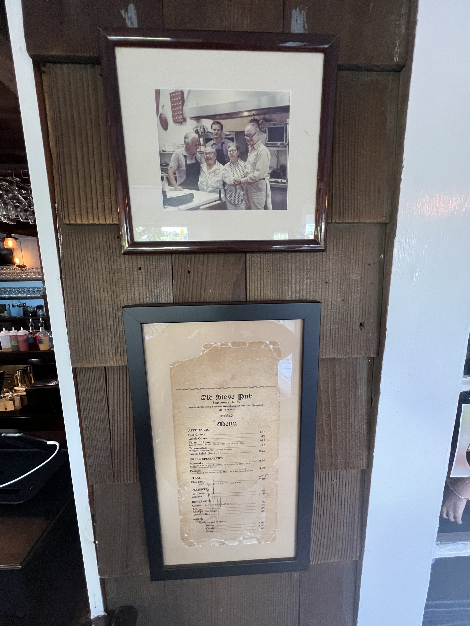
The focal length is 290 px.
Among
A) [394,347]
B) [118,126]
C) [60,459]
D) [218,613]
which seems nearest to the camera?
[118,126]

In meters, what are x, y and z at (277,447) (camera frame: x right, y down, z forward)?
(0.08, 0.25, 0.54)

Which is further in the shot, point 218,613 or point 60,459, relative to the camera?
point 60,459

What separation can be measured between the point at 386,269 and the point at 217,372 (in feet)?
1.14

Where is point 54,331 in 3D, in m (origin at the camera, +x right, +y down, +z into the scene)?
(-0.31, 0.03, 0.50)

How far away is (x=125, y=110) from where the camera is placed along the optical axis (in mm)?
416

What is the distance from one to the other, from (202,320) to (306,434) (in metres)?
0.29

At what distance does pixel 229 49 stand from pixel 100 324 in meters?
0.46

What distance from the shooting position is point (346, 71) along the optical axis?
45cm

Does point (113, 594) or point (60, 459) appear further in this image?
point (60, 459)

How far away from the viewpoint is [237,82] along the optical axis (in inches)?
16.4

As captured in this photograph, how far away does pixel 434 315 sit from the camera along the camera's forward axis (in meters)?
0.51

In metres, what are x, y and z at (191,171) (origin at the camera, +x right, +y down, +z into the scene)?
(-0.07, -0.21, 0.44)

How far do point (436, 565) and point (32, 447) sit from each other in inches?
39.9

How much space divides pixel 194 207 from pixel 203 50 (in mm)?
212

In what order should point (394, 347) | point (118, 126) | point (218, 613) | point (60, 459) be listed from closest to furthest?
point (118, 126)
point (394, 347)
point (218, 613)
point (60, 459)

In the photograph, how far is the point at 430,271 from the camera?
0.50 metres

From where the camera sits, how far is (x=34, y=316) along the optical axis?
2.70 meters

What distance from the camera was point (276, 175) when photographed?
45cm

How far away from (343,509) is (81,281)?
2.20ft

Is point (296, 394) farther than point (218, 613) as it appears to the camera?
No

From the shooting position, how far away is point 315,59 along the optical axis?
42 centimetres

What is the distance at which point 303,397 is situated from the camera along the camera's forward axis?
1.70 ft
